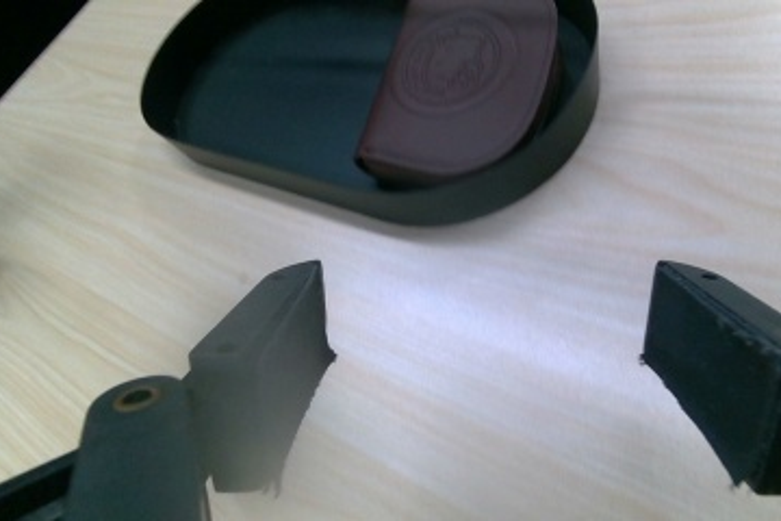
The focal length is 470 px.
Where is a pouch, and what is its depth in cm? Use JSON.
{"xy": [463, 81], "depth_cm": 21.3}
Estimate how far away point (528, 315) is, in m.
0.189
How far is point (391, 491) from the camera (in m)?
0.176
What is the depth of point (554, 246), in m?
0.198
